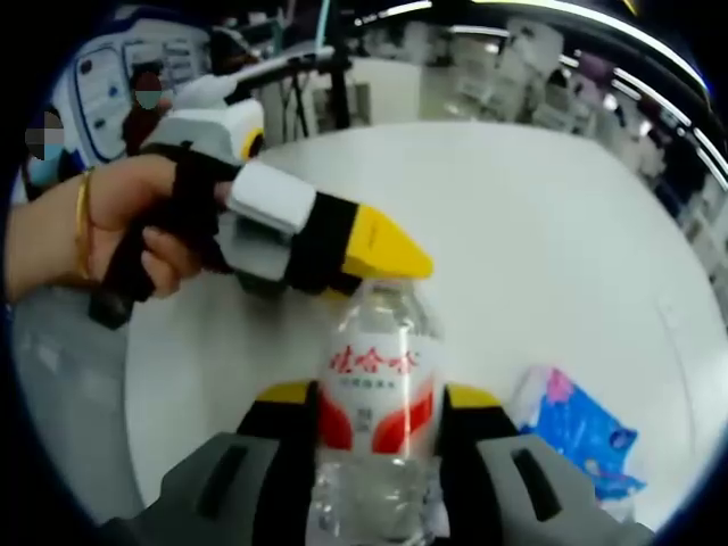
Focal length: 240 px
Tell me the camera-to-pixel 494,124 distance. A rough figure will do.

16 inches.

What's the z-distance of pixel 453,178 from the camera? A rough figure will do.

10 inches.

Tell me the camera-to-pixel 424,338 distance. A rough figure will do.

4 inches.

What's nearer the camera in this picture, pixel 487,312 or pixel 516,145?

Pixel 487,312.

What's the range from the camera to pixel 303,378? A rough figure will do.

5 inches.

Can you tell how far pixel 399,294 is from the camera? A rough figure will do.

4 inches.

